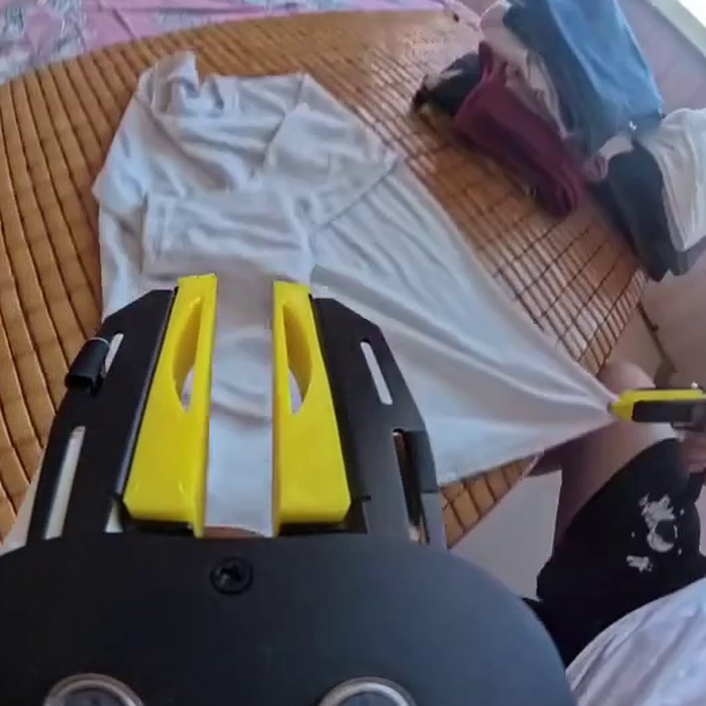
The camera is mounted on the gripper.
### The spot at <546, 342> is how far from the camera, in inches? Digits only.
17.4

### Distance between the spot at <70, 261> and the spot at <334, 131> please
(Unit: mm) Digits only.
360

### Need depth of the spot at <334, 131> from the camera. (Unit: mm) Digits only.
440

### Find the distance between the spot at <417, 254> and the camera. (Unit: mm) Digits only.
413

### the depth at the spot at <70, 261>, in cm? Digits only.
27.3

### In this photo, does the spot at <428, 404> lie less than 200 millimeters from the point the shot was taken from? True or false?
false

